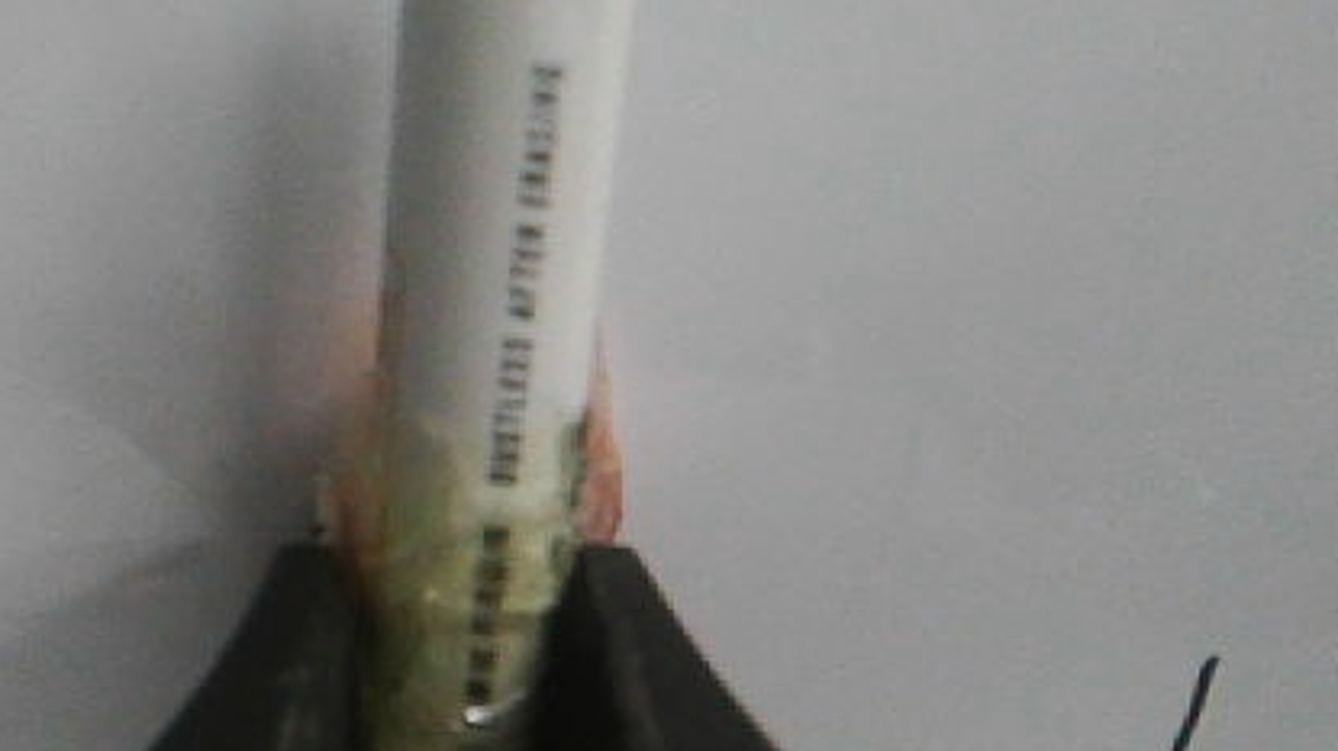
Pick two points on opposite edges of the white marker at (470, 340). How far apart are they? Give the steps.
Physical span ≈ 1.4 cm
Opposite edges: (381, 332), (593, 353)
Span in pixels = √((593 − 381)² + (353 − 332)²) = 213 px
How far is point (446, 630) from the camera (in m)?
0.102
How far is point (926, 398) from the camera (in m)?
0.151
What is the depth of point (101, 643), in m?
0.140
